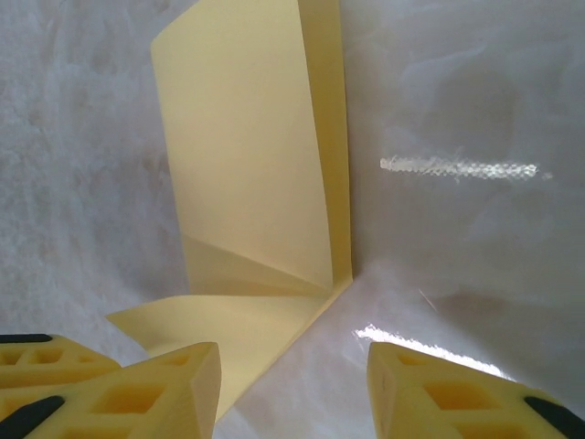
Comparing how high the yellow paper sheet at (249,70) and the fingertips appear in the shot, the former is higher.
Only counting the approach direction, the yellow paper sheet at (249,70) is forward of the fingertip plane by 7 centimeters.
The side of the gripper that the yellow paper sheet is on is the left.
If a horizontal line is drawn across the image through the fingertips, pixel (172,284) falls above it.
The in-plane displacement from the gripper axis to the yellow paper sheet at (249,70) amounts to 2 centimeters to the left and 7 centimeters up.
